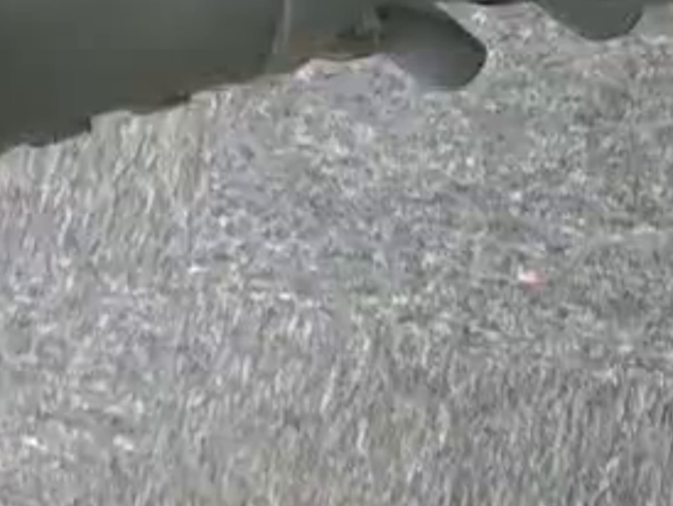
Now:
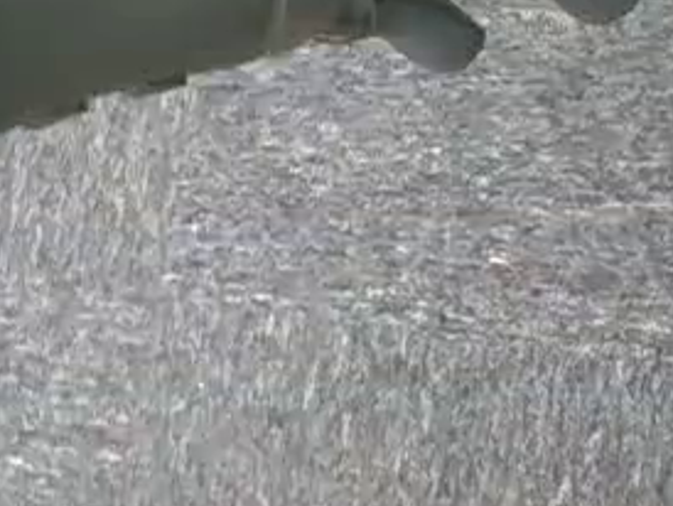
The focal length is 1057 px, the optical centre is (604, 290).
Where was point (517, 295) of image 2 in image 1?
[543, 314]
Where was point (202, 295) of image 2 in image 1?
[226, 290]
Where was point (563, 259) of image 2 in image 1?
[592, 281]
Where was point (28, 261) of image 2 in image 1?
[55, 242]
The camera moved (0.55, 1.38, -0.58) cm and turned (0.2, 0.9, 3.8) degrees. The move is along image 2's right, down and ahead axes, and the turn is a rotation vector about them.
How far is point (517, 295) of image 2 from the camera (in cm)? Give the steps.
Same point in image 1: (543, 314)
Lens distortion: small
With the camera's turn undone = (543, 314) rotated by (-0.2, -0.9, -3.8) degrees = (528, 322)
Disparity in y = 322 - 295 = 27 px
Pixels from centre = 322 - 290 = 32 px
Depth = (focal length × move down - pixels from centre × move ahead) / disparity = (1057 × 1.38 - 32 × (-0.58)) / 27 = (1458.66 - (-18.56)) / 27 = 1477.22 / 27 = 54.7 cm
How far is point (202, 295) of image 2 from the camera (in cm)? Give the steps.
Same point in image 1: (226, 290)
Lens distortion: small
With the camera's turn undone = (226, 290) rotated by (-0.2, -0.9, -3.8) degrees = (208, 319)
Disparity in y = 319 - 295 = 24 px
Pixels from centre = 319 - 290 = 29 px
Depth = (focal length × move down - pixels from centre × move ahead) / disparity = (1057 × 1.38 - 29 × (-0.58)) / 24 = (1458.66 - (-16.82)) / 24 = 1475.48 / 24 = 61.5 cm
